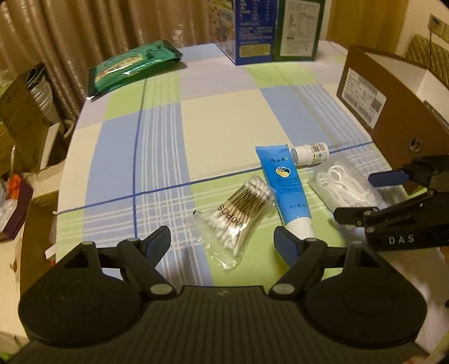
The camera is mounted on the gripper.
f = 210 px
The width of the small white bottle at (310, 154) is 2.6 centimetres.
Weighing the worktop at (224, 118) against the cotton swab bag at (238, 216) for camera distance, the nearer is the cotton swab bag.
